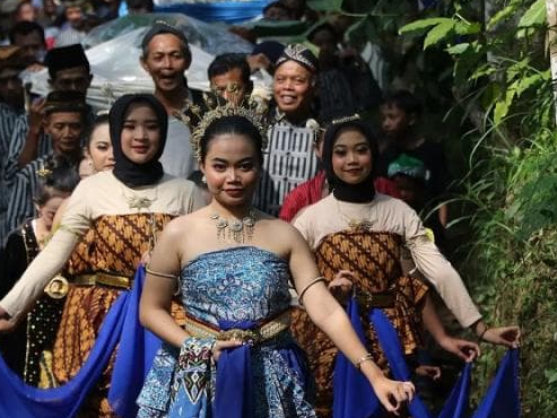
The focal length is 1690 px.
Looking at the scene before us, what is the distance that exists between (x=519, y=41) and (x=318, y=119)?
198 centimetres

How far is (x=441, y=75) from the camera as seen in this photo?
11.0 m

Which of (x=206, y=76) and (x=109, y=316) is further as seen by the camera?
(x=206, y=76)

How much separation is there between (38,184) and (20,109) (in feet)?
6.71

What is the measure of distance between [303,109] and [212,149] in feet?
10.1

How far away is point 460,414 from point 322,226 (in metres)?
0.98

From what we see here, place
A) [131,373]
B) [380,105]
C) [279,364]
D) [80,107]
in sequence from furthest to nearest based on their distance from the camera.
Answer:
[380,105], [80,107], [131,373], [279,364]

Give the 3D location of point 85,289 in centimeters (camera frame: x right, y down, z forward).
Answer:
(-84, 35, 730)

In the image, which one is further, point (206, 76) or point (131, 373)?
point (206, 76)

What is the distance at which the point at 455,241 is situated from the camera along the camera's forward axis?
10636mm

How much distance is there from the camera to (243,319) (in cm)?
576

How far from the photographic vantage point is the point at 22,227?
7.93 m

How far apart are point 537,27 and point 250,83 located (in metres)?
2.42

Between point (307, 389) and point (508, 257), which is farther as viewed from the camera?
point (508, 257)

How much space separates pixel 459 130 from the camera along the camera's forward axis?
10758 millimetres

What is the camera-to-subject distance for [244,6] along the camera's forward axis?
18.8 metres

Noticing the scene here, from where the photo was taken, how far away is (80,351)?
730cm

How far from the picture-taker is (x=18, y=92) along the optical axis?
11.1 m

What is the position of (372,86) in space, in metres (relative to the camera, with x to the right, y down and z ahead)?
(0.67, -0.88, 12.18)

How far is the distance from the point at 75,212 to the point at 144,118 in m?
0.50

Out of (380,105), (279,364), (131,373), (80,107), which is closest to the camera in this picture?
(279,364)

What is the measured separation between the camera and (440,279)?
7.10 meters

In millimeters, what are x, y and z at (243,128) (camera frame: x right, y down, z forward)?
(-122, -282, 5900)
